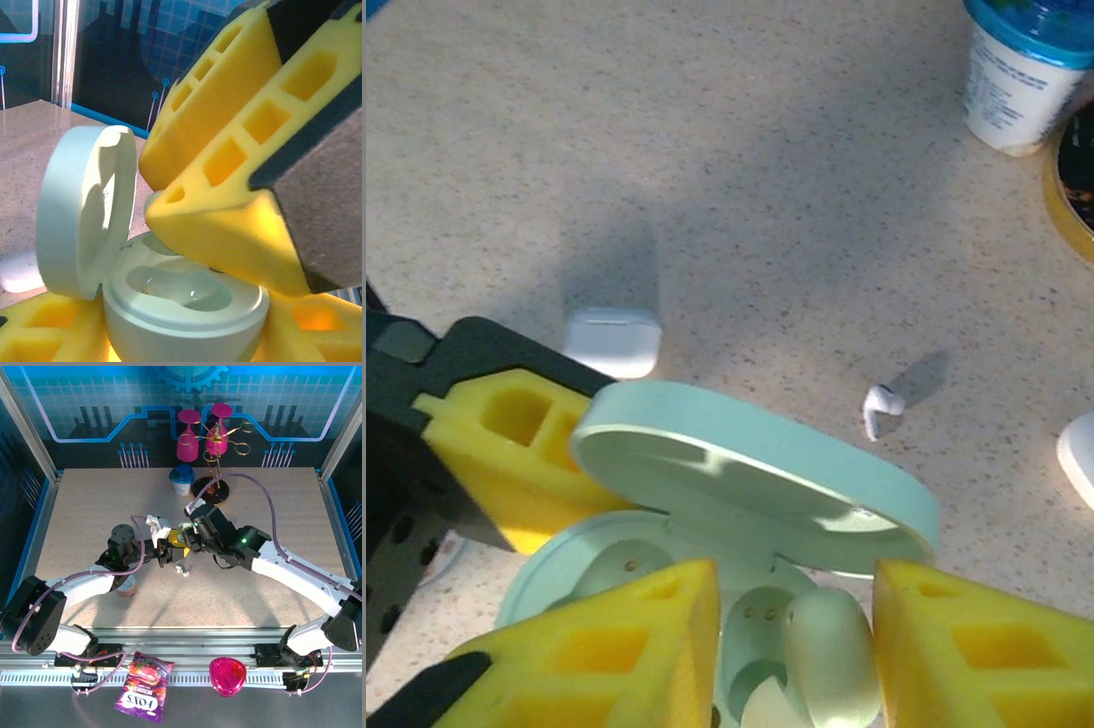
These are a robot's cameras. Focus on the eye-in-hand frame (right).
Measured sideways from the fingers, the position of the small white rounded-square case at (612,340) is 10.6 centimeters left.
To touch the blue-lidded white cup at (1034,53), the robot must shift its gripper 13.8 centimeters right, 8.5 centimeters up and 30.9 centimeters forward.
The axial distance from the jaws to the small white rounded-square case at (612,340) is 25.7 centimeters.
